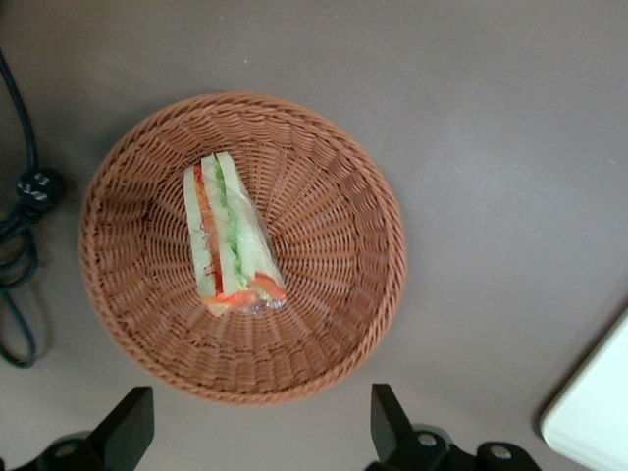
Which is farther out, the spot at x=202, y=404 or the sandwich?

The more distant is the spot at x=202, y=404.

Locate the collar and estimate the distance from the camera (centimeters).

I can't spot any collar.

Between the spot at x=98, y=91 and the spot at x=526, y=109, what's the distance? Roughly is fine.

roughly 41 cm

